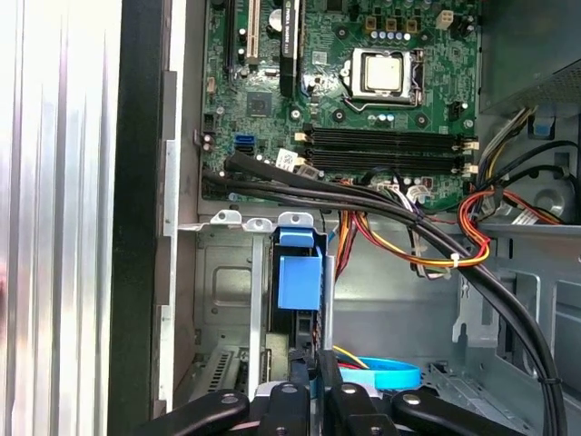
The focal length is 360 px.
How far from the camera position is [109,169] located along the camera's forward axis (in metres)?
0.331

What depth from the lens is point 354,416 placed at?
8.9 centimetres

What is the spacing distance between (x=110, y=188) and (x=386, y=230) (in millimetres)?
260

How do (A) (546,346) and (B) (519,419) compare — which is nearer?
(A) (546,346)

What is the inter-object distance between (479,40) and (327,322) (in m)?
0.305

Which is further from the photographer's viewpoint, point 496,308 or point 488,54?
point 488,54

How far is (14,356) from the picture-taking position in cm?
32.7

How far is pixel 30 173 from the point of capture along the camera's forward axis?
0.326 meters

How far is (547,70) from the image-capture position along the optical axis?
0.250 metres

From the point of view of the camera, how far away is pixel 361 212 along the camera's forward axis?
26.4cm

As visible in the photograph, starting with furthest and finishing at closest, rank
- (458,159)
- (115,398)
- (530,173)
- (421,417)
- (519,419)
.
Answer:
(530,173) → (458,159) → (519,419) → (115,398) → (421,417)

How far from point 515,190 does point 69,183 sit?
0.416 m

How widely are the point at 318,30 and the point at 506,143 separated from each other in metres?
0.196

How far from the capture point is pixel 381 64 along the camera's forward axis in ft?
1.040

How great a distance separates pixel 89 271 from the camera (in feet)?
1.075

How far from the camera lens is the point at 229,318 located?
1.077ft

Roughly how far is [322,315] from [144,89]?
5.48 inches

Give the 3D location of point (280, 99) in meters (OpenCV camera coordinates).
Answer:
(-0.010, -0.109, 0.317)

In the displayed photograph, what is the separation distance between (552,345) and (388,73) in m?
0.243

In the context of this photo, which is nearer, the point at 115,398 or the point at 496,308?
the point at 115,398

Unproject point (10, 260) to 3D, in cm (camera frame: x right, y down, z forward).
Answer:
(-25.8, 3.5, 32.7)

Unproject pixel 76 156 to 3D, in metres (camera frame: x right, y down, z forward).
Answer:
(-0.198, -0.061, 0.328)

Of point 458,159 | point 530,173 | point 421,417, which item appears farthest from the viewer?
point 530,173
